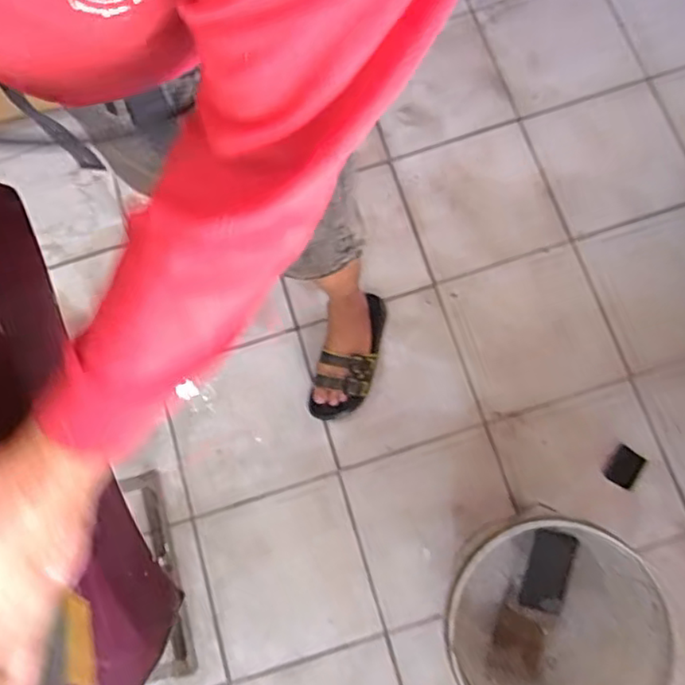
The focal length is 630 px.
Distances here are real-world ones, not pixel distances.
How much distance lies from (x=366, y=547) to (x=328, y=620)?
0.483ft

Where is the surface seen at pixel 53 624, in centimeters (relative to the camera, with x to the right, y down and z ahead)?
(-18.4, 17.9, 41.8)

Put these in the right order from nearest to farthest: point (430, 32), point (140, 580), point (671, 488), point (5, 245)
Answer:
point (430, 32) < point (5, 245) < point (140, 580) < point (671, 488)

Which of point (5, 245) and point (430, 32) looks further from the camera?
point (5, 245)

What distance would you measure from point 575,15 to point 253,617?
1.397 m

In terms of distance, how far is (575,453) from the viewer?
3.874 ft

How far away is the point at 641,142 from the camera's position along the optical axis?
126.7 cm

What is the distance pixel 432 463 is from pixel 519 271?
16.50 inches

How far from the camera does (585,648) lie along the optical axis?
3.236ft

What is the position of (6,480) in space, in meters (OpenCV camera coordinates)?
(-0.188, 0.077, 0.361)

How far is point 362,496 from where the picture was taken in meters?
1.206

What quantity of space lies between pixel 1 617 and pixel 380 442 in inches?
35.31

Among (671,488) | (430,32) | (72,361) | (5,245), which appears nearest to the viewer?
(430,32)

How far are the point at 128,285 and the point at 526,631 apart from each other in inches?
35.52

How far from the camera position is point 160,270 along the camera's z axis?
35.1 centimetres

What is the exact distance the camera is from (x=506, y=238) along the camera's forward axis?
4.167ft

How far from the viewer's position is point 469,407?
123.2 cm

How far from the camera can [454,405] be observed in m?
1.238

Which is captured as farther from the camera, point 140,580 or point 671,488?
point 671,488

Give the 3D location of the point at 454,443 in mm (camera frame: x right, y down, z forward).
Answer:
(217, 193, 1224)

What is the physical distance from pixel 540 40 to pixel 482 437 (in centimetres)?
86.2

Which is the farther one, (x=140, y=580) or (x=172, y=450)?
(x=172, y=450)

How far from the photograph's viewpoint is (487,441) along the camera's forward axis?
1216 millimetres
